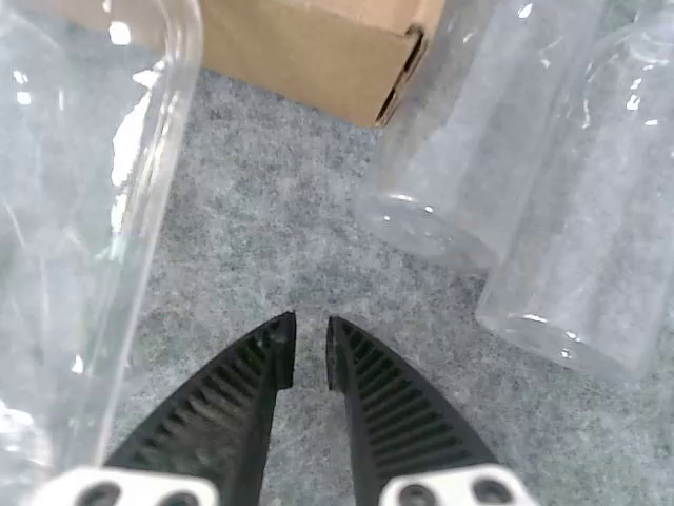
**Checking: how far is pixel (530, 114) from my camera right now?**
approx. 0.154 metres

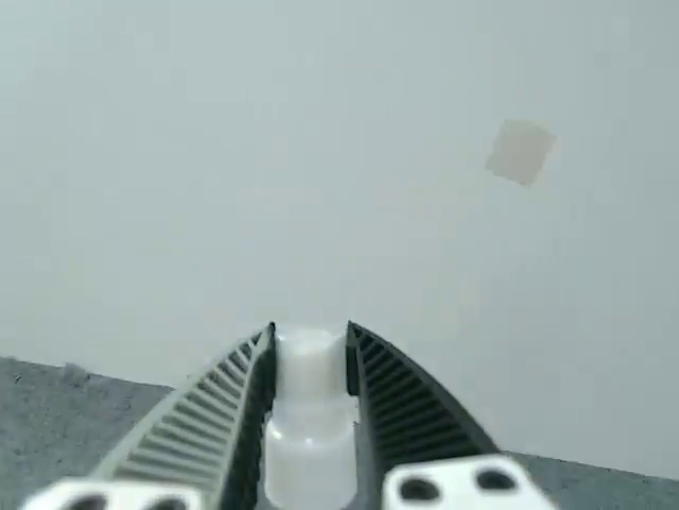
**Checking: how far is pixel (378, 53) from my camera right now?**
approx. 0.412 metres

